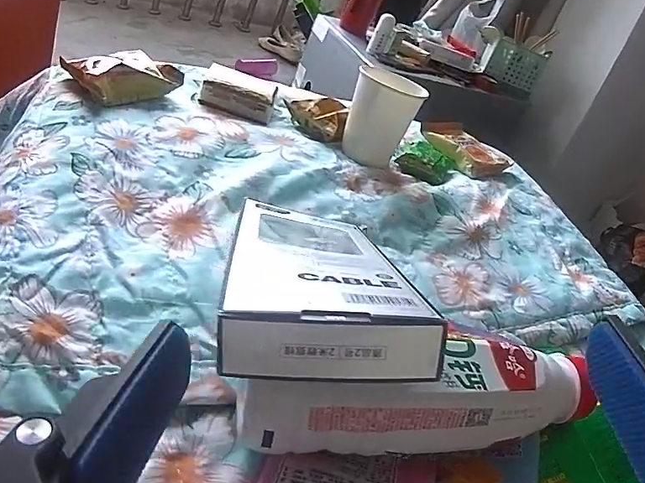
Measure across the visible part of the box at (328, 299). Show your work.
Physical size ≈ 8.0 cm
Endpoints: (223, 286), (439, 314)
Size in the image = √((439 − 223)² + (314 − 286)²) = 218 px
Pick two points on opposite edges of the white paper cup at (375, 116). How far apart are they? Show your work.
Physical size ≈ 5.8 cm
Endpoints: (351, 104), (405, 131)
Size in the image = √((405 − 351)² + (131 − 104)²) = 60 px
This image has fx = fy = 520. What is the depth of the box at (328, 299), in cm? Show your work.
Depth = focal length × physical size / size in the image = 520 × 8.0 / 218 = 19.1 cm
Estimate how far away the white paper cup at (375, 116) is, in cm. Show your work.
Depth = focal length × physical size / size in the image = 520 × 5.8 / 60 = 50.3 cm
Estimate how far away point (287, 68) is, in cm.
202.7
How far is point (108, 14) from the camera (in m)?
1.857
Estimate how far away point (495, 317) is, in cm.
39.1
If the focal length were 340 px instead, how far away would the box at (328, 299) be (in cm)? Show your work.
Depth = focal length × physical size / size in the image = 340 × 8.0 / 218 = 12.5 cm
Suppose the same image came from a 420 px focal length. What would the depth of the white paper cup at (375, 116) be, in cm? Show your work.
Depth = focal length × physical size / size in the image = 420 × 5.8 / 60 = 40.6 cm
